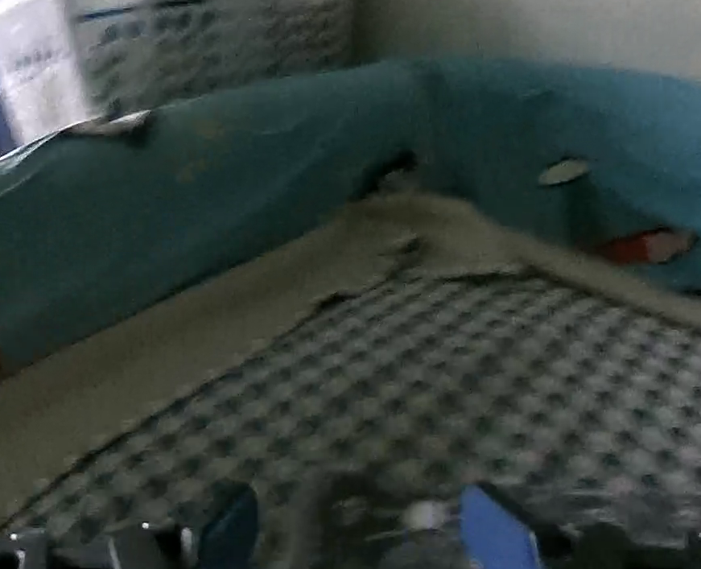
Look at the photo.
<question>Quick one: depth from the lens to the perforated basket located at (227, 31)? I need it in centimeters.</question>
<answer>The perforated basket located at (227, 31) has a depth from the camera of 52.5 cm.</answer>
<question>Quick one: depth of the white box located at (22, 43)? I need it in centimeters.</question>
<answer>The white box located at (22, 43) has a depth from the camera of 45.6 cm.</answer>
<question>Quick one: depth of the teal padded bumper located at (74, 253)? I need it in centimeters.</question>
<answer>The teal padded bumper located at (74, 253) has a depth from the camera of 35.1 cm.</answer>
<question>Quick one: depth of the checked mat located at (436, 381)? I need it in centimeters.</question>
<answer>The checked mat located at (436, 381) has a depth from the camera of 35.2 cm.</answer>
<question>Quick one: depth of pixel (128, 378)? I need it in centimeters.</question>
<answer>Pixel (128, 378) has a depth from the camera of 35.8 cm.</answer>
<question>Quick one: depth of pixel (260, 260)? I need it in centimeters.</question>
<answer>Pixel (260, 260) has a depth from the camera of 45.4 cm.</answer>
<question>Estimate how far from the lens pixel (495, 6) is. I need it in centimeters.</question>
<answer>Measured from the camera, pixel (495, 6) is 58.0 cm away.</answer>
